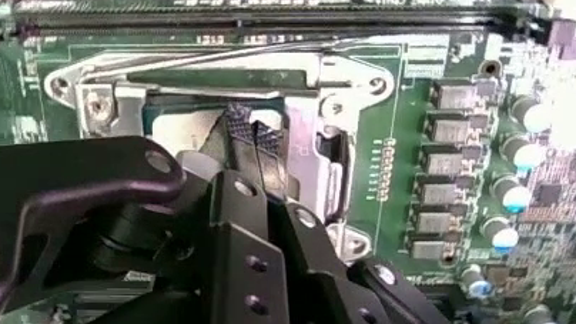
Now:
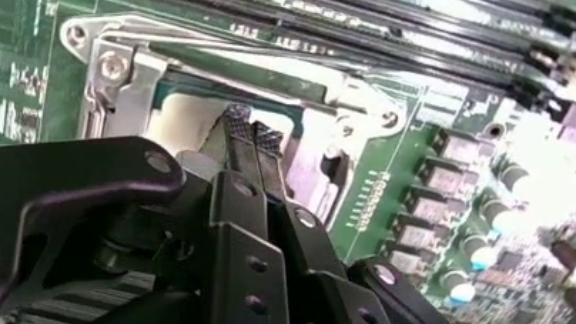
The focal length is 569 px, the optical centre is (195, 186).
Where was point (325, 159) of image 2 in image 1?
[324, 140]
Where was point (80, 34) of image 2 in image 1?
[63, 84]
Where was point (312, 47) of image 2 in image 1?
[280, 37]
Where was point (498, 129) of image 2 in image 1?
[493, 65]
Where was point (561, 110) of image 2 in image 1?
[544, 32]
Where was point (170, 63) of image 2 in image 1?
[149, 89]
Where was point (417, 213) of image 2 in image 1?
[432, 171]
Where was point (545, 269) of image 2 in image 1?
out of view
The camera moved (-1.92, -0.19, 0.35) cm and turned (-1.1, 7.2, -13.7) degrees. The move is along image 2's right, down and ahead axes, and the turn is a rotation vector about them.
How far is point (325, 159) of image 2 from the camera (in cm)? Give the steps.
In image 1: (324, 140)
Lens distortion: small
Corrected for the turn = (324, 140) rotated by (1.1, -7.2, 13.7) degrees = (260, 153)
Disparity in x = 260 − 325 = -65 px
Pixels from centre = 260 − 195 = 65 px
Depth = (focal length × move right − pixels from centre × move ahead) ÷ disparity = (569 × (-1.92) − 65 × 0.35) ÷ (-65) = (-1092.48 − 22.75) ÷ (-65) = -1115.23 ÷ (-65) = 17.2 cm
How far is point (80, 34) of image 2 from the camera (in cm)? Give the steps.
In image 1: (63, 84)
Lens distortion: small
Corrected for the turn = (63, 84) rotated by (1.1, -7.2, 13.7) degrees = (16, 31)
Disparity in x = 16 − 80 = -64 px
Pixels from centre = 16 − 195 = -179 px
Depth = (focal length × move right − pixels from centre × move ahead) ÷ disparity = (569 × (-1.92) − (-179) × 0.35) ÷ (-64) = (-1092.48 − (-62.65)) ÷ (-64) = -1029.83 ÷ (-64) = 16.1 cm
